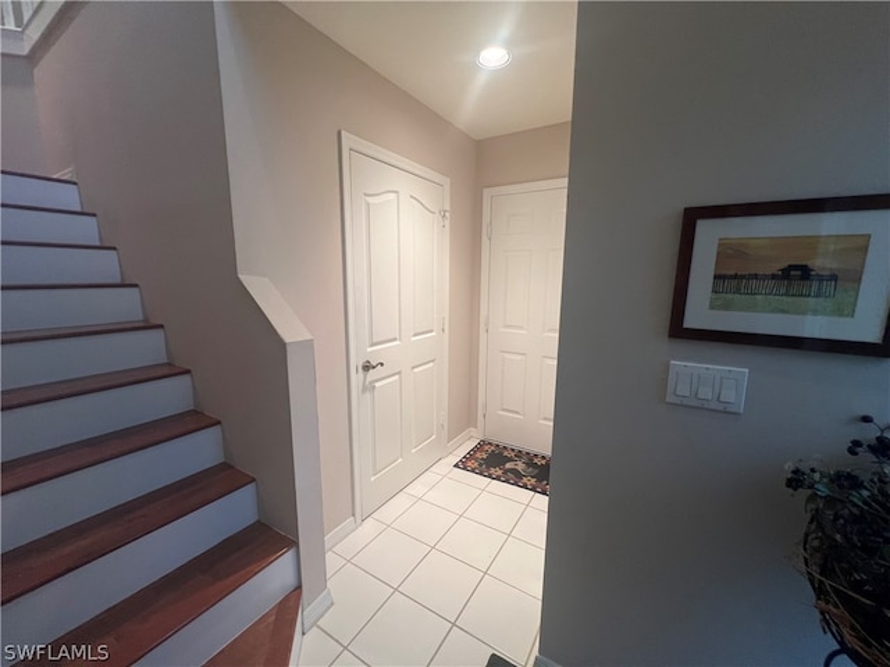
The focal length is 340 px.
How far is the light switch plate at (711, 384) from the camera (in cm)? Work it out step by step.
Edges: (666, 383), (745, 392)
True span ≈ 20.4 cm
Apparent span = sqrt((745 - 666)^2 + (392 - 383)^2) = 80 px
Depth = focal length * true span / apparent span = 340 * 20.4 / 80 = 86.7 cm
